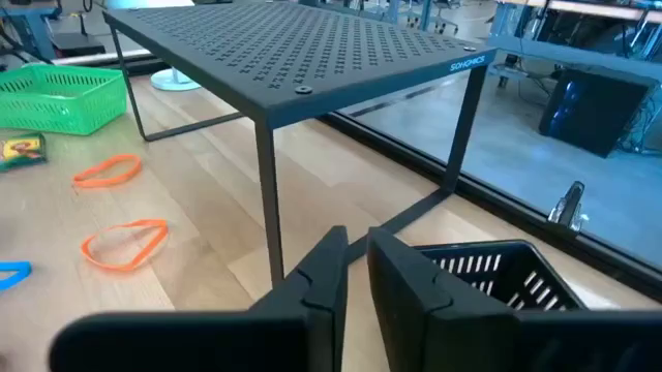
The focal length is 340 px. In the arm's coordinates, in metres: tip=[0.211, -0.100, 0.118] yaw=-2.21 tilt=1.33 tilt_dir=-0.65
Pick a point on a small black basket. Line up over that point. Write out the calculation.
Small black basket: at (502, 267)
Going straight down, the gripper lands: below the picture
Gap right in the picture ≈ 0.118 m
Gap up in the picture ≈ 0.086 m
Picture right, in the arm's axes = (cos(yaw), sin(yaw)) = (cos(-2.21), sin(-2.21)) = (-0.597, -0.803)
Picture up, in the arm's axes = (-sin(yaw), cos(yaw)) = (0.803, -0.597)
Move = gap right × picture right + gap up × picture up = 0.118 × (-0.597, -0.803) + 0.086 × (0.803, -0.597) = (-0.001, -0.146) m
New position = tip + move = (0.211, -0.100) + (-0.001, -0.146) = (0.210, -0.246) m
Length of the move = √((-0.001)² + (-0.146)²) = 0.146 m
Lined up to begin with (within 0.02 m)? 0.146 ≥ 0.02, so no
